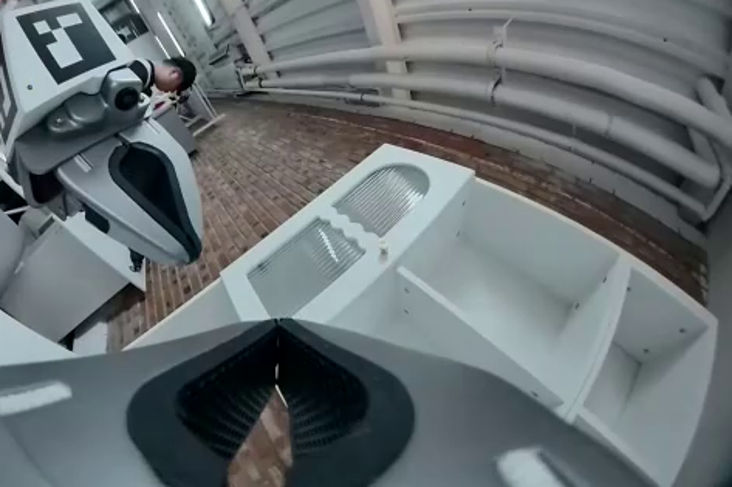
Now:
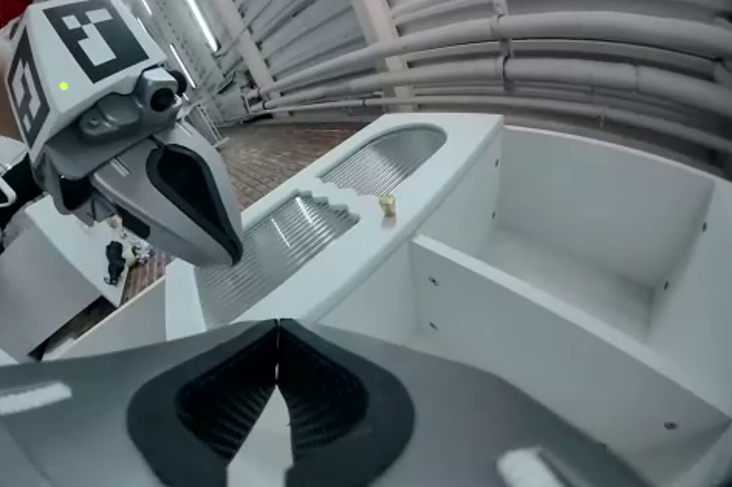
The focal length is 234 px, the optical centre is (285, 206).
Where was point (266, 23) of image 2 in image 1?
[265, 1]
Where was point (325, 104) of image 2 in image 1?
[324, 92]
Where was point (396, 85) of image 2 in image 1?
[394, 88]
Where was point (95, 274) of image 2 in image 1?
[119, 263]
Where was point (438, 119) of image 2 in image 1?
[425, 165]
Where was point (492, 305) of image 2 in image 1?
[436, 309]
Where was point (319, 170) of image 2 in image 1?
[333, 200]
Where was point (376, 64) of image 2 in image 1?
[376, 63]
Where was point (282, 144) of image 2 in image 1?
[281, 129]
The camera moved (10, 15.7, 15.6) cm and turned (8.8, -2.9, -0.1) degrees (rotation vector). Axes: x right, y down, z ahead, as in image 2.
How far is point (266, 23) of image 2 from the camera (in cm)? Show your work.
Same point in image 1: (265, 1)
Lens distortion: too large to triangulate
Depth ~ 227.9 cm
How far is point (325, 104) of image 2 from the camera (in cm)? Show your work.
Same point in image 1: (324, 92)
Lens distortion: too large to triangulate
Depth ~ 175.1 cm
